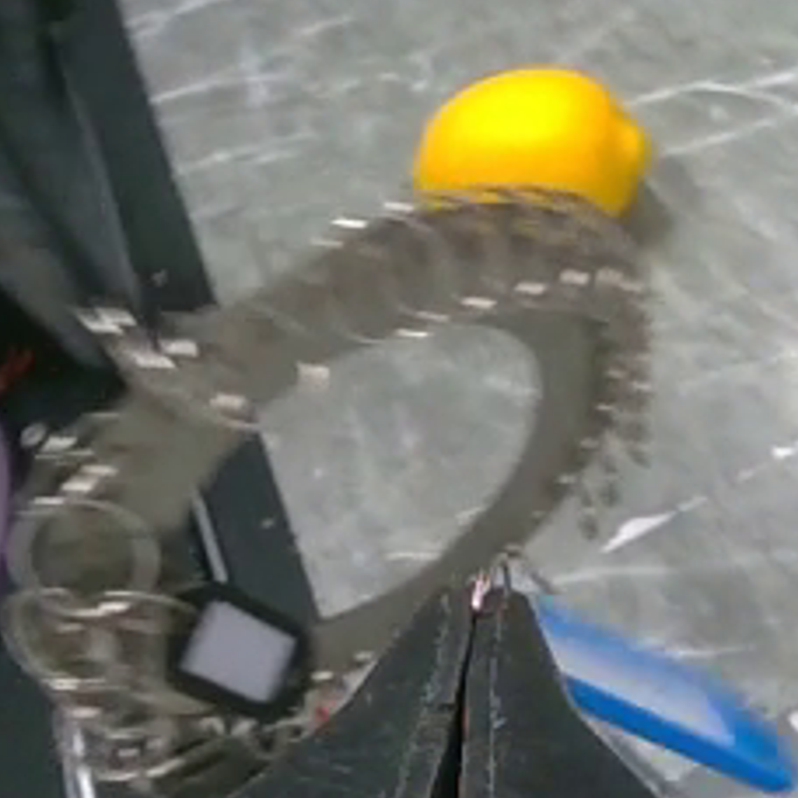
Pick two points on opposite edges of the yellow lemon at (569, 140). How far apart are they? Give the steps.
Actual span ≈ 8.2 cm
Edge pixels: (427, 123), (650, 150)
Span in pixels = √((650 - 427)² + (150 - 123)²) = 225 px
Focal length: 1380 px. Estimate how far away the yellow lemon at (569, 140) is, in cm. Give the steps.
Depth = focal length × actual span / span in pixels = 1380 × 8.2 / 225 = 50.3 cm
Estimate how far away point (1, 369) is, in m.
0.595
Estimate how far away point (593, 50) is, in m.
0.574
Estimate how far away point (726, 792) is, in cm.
41.8
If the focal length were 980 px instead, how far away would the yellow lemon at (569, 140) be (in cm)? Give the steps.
Depth = focal length × actual span / span in pixels = 980 × 8.2 / 225 = 35.7 cm
